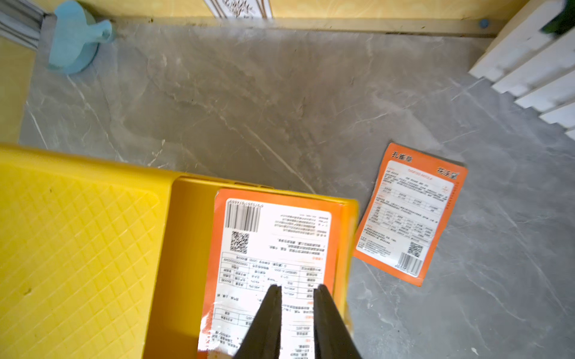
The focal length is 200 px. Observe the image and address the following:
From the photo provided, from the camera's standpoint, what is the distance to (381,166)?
1.024 ft

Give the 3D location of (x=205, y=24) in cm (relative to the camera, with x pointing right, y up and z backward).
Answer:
(-16.9, 28.6, -39.5)

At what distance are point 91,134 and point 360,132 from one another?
1.734 feet

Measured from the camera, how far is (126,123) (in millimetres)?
401

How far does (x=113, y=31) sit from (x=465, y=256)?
27.29 inches

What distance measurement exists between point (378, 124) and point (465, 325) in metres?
0.294

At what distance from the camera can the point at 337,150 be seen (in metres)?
0.327

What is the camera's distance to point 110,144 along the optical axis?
404 mm

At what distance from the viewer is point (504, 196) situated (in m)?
0.283

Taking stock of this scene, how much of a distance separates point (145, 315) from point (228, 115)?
308 millimetres

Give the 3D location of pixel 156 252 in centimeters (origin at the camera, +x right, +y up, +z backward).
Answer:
(-8.0, -4.0, -11.9)

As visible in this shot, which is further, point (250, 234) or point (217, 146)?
point (217, 146)

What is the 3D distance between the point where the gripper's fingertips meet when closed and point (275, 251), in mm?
76

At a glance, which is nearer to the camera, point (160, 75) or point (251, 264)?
point (251, 264)

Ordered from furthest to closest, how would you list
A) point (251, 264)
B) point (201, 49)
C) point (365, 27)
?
point (201, 49) > point (365, 27) > point (251, 264)

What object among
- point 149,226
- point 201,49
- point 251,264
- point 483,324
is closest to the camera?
point 149,226

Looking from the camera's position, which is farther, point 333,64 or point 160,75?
point 160,75

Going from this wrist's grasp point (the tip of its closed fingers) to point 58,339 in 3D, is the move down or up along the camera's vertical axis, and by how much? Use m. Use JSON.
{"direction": "down", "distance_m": 0.046}

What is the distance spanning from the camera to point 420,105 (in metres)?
0.311

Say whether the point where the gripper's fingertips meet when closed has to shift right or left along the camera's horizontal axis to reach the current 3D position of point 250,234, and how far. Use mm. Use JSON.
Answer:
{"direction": "left", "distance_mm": 36}

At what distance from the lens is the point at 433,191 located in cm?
29.7

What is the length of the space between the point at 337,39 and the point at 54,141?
606 millimetres

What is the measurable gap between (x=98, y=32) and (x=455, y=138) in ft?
2.127

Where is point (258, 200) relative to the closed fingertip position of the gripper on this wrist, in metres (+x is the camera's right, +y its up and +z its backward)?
(-0.030, 0.034, -0.077)

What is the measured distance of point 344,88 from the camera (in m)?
0.333

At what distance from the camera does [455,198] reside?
28.9 centimetres

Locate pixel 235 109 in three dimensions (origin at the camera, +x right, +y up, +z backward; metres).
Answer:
(-0.101, 0.118, -0.363)
